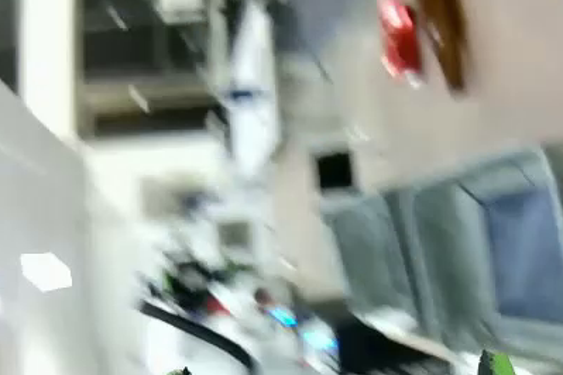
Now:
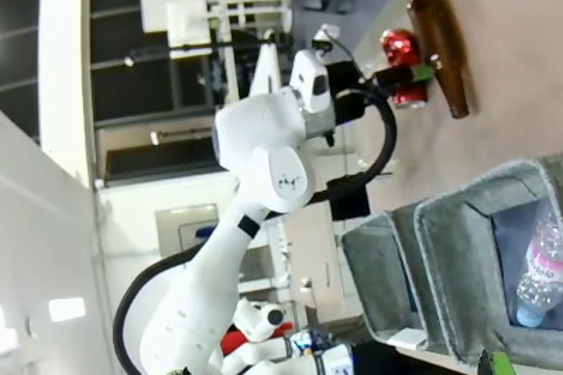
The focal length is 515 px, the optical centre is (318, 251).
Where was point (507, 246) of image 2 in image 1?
[501, 234]
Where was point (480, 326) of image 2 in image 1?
[469, 314]
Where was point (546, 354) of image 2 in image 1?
[536, 347]
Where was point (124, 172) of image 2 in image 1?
[109, 134]
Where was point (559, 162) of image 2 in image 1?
[562, 152]
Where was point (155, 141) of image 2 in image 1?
[143, 106]
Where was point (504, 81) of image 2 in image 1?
[506, 64]
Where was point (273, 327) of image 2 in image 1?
[257, 304]
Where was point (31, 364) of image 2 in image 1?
[11, 330]
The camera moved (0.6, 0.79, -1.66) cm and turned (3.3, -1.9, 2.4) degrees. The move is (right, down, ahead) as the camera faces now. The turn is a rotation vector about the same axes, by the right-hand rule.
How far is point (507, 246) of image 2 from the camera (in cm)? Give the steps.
Same point in image 1: (501, 234)
Lens distortion: too large to triangulate
Depth ≈ 64.6 cm
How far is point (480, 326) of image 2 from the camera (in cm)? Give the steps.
Same point in image 1: (469, 314)
Lens distortion: too large to triangulate
Depth ≈ 67.8 cm
